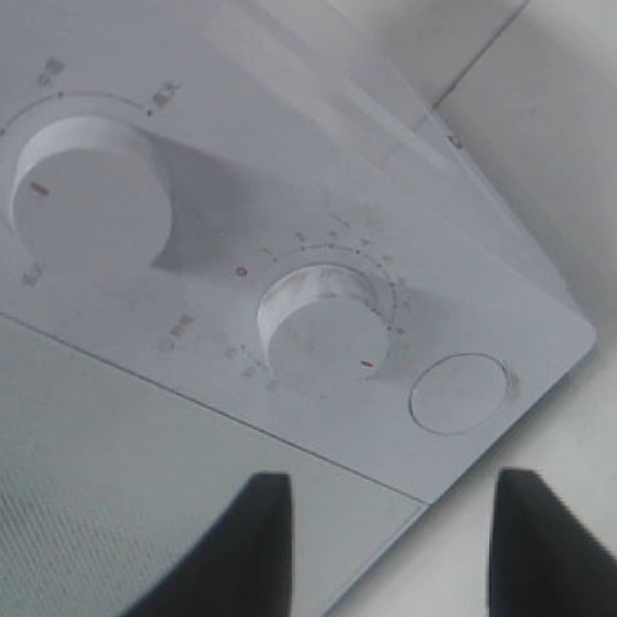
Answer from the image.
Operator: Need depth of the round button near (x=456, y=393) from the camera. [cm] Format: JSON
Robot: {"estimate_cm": 28.5}
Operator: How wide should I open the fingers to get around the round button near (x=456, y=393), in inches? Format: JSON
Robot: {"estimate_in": 1.4}
